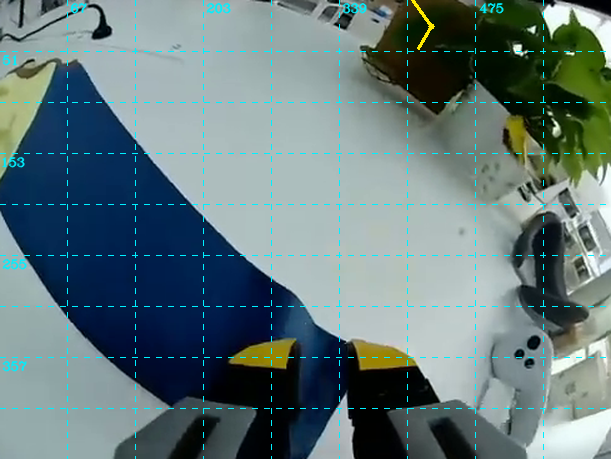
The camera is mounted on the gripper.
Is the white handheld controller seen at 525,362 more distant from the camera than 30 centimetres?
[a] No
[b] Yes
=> a
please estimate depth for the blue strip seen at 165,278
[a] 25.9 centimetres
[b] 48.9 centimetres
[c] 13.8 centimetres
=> c
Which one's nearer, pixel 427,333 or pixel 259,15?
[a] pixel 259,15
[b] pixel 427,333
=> b
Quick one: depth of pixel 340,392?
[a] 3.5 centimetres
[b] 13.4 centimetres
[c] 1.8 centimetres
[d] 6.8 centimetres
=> b
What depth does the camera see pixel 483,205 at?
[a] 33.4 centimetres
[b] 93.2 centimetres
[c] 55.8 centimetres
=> a
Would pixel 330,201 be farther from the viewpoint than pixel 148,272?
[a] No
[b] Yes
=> b
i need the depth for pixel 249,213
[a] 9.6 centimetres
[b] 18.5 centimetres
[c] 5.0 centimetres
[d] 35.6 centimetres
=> b
